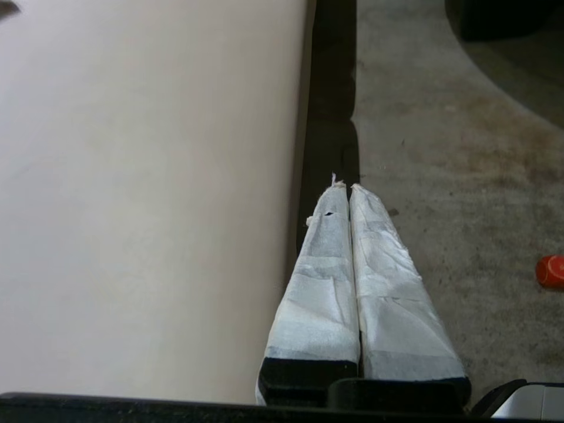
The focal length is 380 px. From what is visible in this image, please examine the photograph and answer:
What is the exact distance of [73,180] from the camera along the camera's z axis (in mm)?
349

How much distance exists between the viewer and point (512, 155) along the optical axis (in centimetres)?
85.2

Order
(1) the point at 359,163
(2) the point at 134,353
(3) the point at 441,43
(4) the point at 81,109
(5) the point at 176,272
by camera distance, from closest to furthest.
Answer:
(2) the point at 134,353
(5) the point at 176,272
(4) the point at 81,109
(1) the point at 359,163
(3) the point at 441,43

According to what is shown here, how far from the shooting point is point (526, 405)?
0.396m

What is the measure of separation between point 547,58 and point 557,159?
35.0 cm

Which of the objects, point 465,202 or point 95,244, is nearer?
point 95,244

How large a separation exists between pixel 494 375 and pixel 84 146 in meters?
0.707

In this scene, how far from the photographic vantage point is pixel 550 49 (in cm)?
101.2

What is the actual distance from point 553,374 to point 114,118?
778mm

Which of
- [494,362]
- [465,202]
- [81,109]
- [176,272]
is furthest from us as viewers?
[465,202]

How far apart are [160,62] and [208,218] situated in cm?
19.9

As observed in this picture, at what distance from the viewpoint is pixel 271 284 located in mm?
309

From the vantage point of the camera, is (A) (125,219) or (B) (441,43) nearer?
(A) (125,219)

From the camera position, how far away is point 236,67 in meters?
0.413

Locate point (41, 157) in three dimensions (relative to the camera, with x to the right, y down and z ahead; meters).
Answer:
(-0.217, -0.048, 0.362)

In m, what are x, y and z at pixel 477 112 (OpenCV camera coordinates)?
(0.490, -0.248, 0.922)

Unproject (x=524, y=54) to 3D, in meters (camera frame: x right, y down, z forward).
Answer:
(0.671, -0.435, 1.008)

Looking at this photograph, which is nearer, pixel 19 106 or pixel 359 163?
pixel 19 106

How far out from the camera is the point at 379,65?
3.358ft

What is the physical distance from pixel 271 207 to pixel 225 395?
0.497 feet

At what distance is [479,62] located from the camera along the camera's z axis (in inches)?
39.63

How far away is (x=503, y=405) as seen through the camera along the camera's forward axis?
399 mm

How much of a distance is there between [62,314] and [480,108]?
975 millimetres
